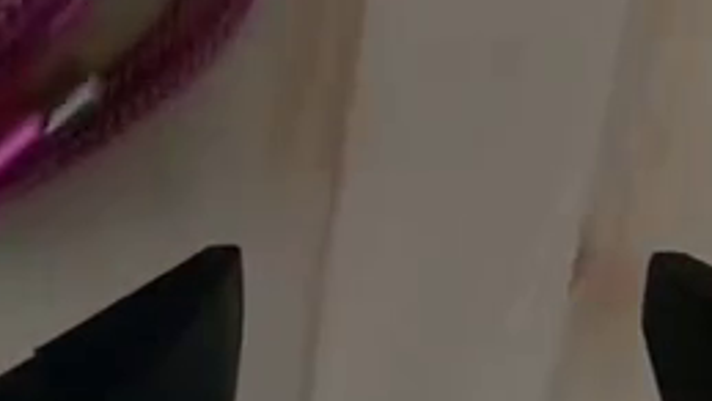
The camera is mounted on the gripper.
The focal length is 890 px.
| pixel 597,64 z-depth | 14.9cm |
| pixel 430,237 z-depth | 14.7cm |
| pixel 312,152 z-depth | 13.4cm |
| pixel 592,210 z-depth | 15.9cm |
| pixel 584,347 z-depth | 16.9cm |
